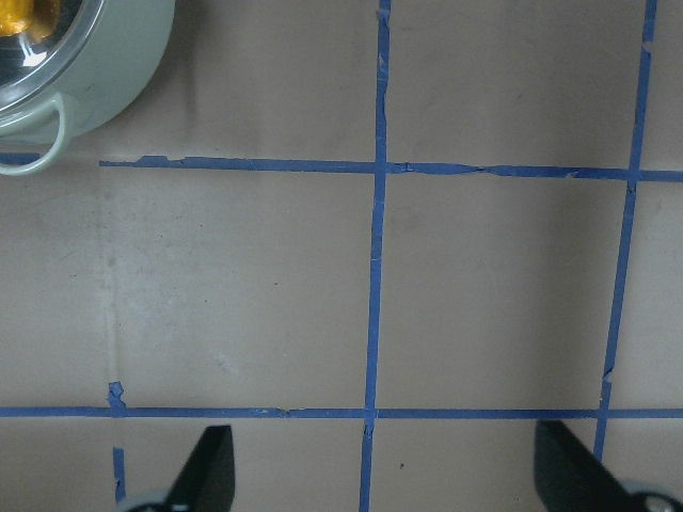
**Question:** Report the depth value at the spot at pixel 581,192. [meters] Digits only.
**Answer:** 0.457

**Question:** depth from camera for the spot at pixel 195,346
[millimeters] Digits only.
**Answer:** 463

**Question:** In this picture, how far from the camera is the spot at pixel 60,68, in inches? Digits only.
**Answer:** 11.8

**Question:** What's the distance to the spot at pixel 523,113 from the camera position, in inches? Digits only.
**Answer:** 17.4

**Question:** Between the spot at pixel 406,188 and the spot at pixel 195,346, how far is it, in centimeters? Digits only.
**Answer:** 24.5

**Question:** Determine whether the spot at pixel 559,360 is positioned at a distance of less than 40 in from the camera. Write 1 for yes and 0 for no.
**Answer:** 1

